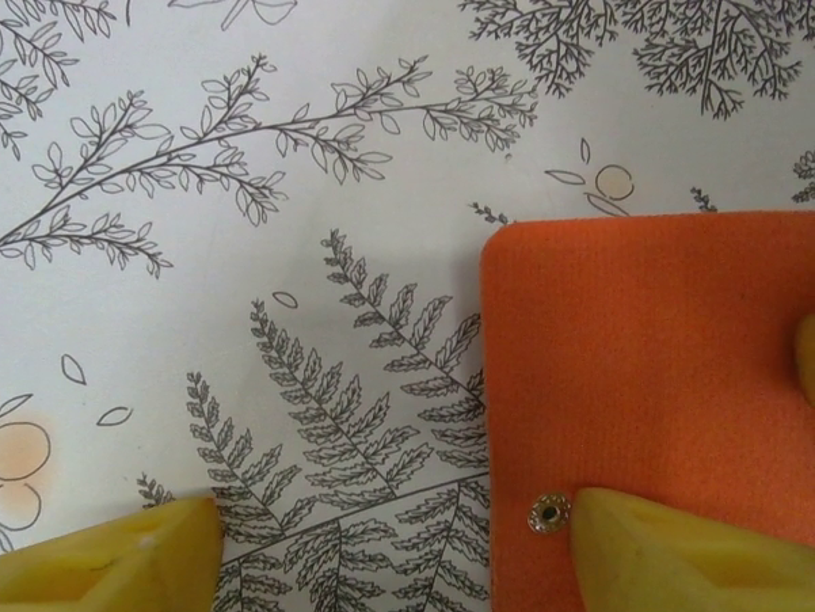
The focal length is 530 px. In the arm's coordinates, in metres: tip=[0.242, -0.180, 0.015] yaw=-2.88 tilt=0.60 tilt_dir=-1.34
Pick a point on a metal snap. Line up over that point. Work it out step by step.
Metal snap: pixel (549, 513)
Spot straight below the gripper: (395, 516)
Gap right in the picture: about 0.026 m
Gap up in the picture: about 0.001 m
Picture right, in the arm's axes = (cos(yaw), sin(yaw)) = (cos(-2.88), sin(-2.88)) = (-0.966, -0.259)
Picture up, in the arm's axes = (-sin(yaw), cos(yaw)) = (0.259, -0.966)
Move = gap right * picture right + gap up * picture up = 0.026 * (-0.966, -0.259) + 0.001 * (0.259, -0.966) = (-0.025, -0.008) m
Target = tip + move = (0.242, -0.180) + (-0.025, -0.008) = (0.217, -0.188) m
Distance to move = sqrt((-0.025)^2 + (-0.008)^2) = 0.026 m
Lined up before the move (within 0.02 m)? 0.026 >= 0.02, so no
